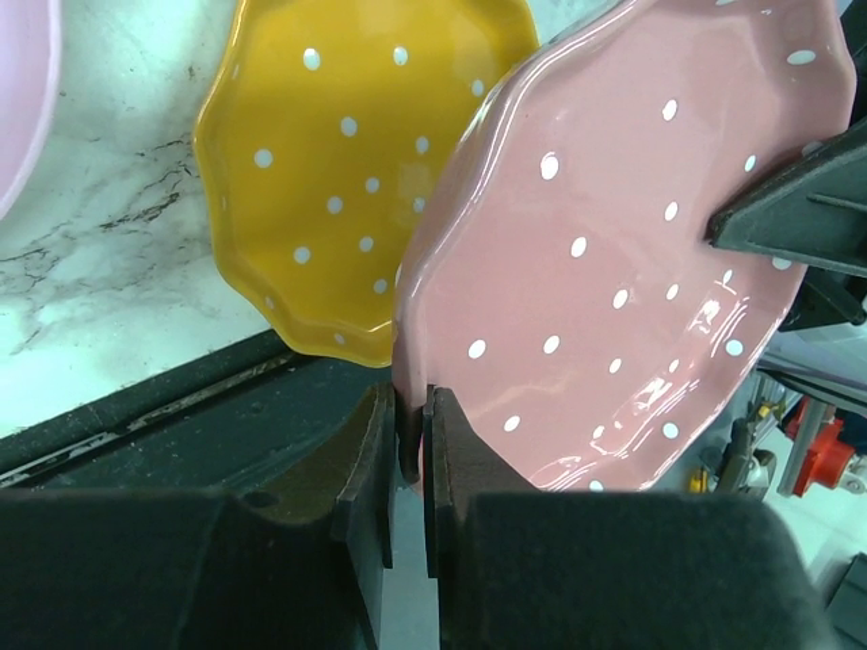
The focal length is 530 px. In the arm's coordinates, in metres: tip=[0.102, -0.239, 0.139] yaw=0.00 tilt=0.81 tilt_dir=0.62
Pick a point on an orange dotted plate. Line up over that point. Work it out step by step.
Orange dotted plate: pixel (339, 109)
Going straight down, the gripper lands at: (259, 297)
Gap right in the image: about 0.051 m
Gap up in the image: about 0.071 m
Image right, in the arm's axes = (cos(yaw), sin(yaw)) = (cos(0.00), sin(0.00)) = (1.000, 0.000)
Image up, in the arm's axes = (-sin(yaw), cos(yaw)) = (0.000, 1.000)
Move = gap right * image right + gap up * image up = 0.051 * (1.000, 0.000) + 0.071 * (0.000, 1.000) = (0.051, 0.071) m
Goal = tip + move = (0.102, -0.239) + (0.051, 0.071) = (0.153, -0.168) m
Length of the move = sqrt(0.051^2 + 0.071^2) = 0.087 m
Lined up before moving (within 0.02 m)? 0.087 >= 0.02, so no
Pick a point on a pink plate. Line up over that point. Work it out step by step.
Pink plate: pixel (566, 298)
Going straight down, the gripper lands at: (259, 297)
Gap right in the image: about 0.055 m
Gap up in the image: about 0.019 m
Image right, in the arm's axes = (cos(yaw), sin(yaw)) = (cos(0.00), sin(0.00)) = (1.000, 0.000)
Image up, in the arm's axes = (-sin(yaw), cos(yaw)) = (0.000, 1.000)
Move = gap right * image right + gap up * image up = 0.055 * (1.000, 0.000) + 0.019 * (0.000, 1.000) = (0.055, 0.019) m
Goal = tip + move = (0.102, -0.239) + (0.055, 0.019) = (0.157, -0.220) m
Length of the move = sqrt(0.055^2 + 0.019^2) = 0.058 m
Lined up before moving (within 0.02 m)? 0.058 >= 0.02, so no
